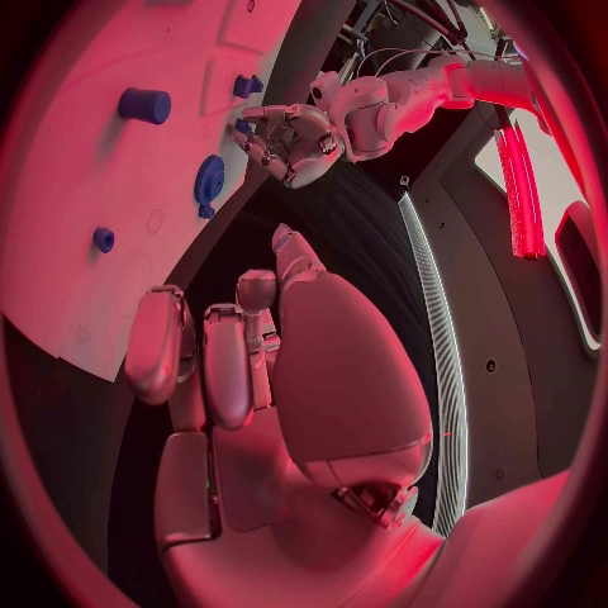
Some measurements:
Query: Camera distance of the gear located at 209,181? Give it in inches. Tell me briefly.
Result: Looks like 9.4 inches.
Query: What's the distance to the spot at 236,150 from the camera position? Give it in inches. Answer in a sentence.
Result: Its depth is about 11.7 inches.
Query: Please verify whether the lens is less than 20 inches from the spot at 169,279. Yes or no?
Result: Yes.
Query: Between the spot at 185,245 and the spot at 151,250, which is further from where the shot was taken? Tell me briefly.
Result: the spot at 185,245
Query: Which lies at the greater depth: the spot at 153,262 or the spot at 155,219? Tell me briefly.
Result: The spot at 153,262, I'd say.
Query: From where this photo was taken, how far away is the spot at 212,174? Give it in inches. Tell me briefly.
Result: Maybe 9.3 inches.
Query: How long would a straight line from the spot at 151,250 to the gear located at 209,181 be? Give it in inches. Tell me briefly.
Result: Just about 5.2 inches.
